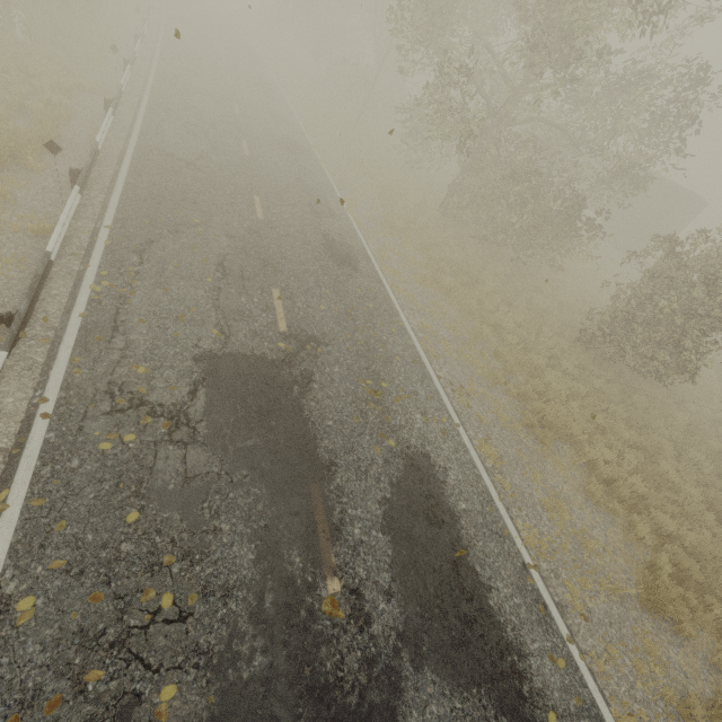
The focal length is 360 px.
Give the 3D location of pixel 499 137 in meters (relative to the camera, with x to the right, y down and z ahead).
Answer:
(5.39, -8.73, 14.08)

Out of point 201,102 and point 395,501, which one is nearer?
point 395,501

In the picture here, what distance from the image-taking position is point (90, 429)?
511 cm

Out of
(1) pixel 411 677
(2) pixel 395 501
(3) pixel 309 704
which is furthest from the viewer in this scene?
(2) pixel 395 501

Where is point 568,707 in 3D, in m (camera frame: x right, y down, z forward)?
(2.80, 4.70, 4.89)

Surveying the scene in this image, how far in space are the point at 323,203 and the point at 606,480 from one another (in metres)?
12.5

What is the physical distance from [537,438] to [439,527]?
439 centimetres

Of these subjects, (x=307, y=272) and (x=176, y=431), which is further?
(x=307, y=272)

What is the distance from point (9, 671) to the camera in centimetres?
338

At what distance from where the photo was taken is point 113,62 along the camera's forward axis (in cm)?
1647

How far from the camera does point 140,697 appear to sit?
11.6ft

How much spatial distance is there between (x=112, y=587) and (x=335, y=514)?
110 inches

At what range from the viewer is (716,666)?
6.44 meters

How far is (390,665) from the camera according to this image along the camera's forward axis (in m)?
4.42

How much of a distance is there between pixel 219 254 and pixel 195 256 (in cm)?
58

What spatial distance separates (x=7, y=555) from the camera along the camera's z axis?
12.9 feet

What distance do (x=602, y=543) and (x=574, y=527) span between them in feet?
2.05

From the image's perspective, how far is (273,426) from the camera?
6113 mm

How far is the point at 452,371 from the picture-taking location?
9.62 m

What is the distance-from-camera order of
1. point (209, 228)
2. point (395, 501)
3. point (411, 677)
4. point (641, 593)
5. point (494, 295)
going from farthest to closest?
1. point (494, 295)
2. point (209, 228)
3. point (641, 593)
4. point (395, 501)
5. point (411, 677)

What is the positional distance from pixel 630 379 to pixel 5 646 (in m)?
16.1

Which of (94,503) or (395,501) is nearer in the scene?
(94,503)
